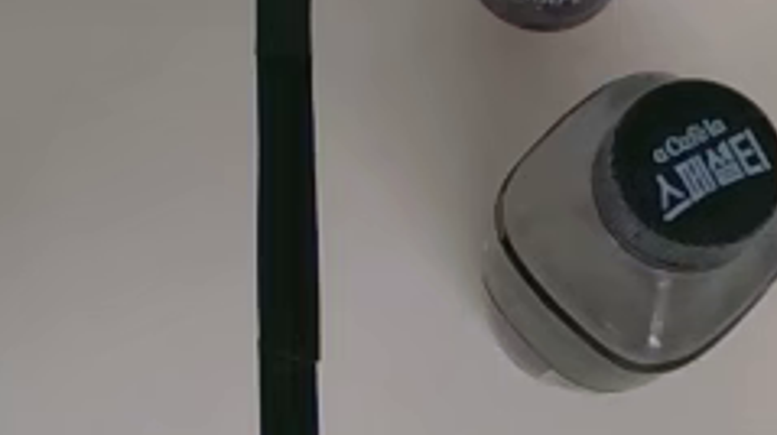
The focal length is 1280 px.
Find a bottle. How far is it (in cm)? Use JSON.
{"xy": [648, 212], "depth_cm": 26.9}
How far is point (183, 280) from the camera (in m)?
0.418
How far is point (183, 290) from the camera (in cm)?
41.7
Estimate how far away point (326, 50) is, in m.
0.443
